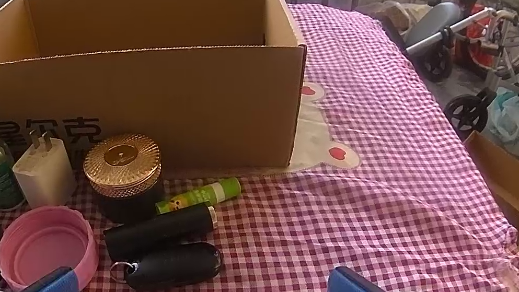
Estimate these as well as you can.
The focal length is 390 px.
If the copper-coloured patterned lid seen at x=122, y=166 were knocked straight sideways toward the farther of the photo's left and right edges, which edge would it head for, right or left?
Right
After rotating the image 180 degrees, does the copper-coloured patterned lid seen at x=122, y=166 appear to the left of the white charger seen at x=43, y=171?
Yes
Does the white charger seen at x=43, y=171 lie within pixel columns 0 to width / 2?
Yes
